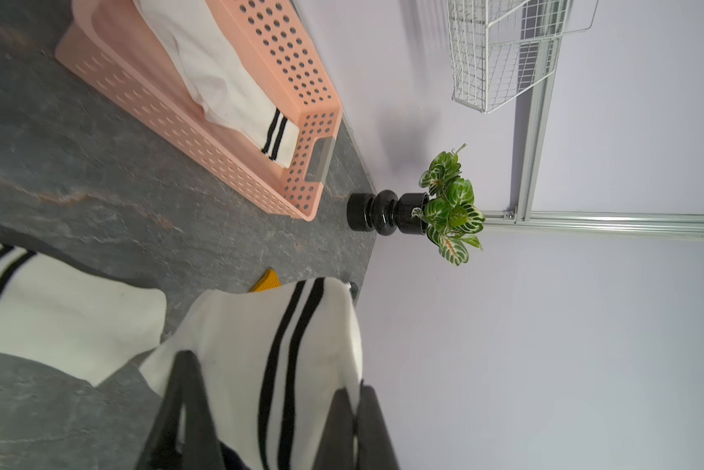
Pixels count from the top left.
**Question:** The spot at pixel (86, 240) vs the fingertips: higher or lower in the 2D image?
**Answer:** higher

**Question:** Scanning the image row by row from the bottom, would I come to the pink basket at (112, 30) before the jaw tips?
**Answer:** no

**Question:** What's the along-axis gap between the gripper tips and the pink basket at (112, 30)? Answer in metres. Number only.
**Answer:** 0.253

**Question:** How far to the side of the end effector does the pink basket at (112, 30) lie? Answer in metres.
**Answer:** left by 0.217

